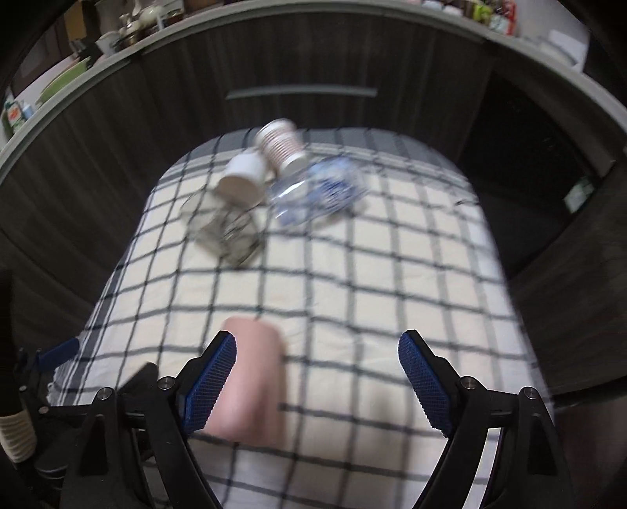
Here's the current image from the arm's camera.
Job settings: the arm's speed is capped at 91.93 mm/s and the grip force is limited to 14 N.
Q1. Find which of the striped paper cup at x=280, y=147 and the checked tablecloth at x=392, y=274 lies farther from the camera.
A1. striped paper cup

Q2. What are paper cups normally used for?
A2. Holding drinks

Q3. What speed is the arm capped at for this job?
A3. 91.93 mm/s

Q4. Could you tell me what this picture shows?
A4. A robot gripper reaches over a table with a pink object near it and a group of cups and clear containers further back, with dark cabinets behind.

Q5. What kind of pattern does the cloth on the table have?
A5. It has a grid of dark lines on a white background.

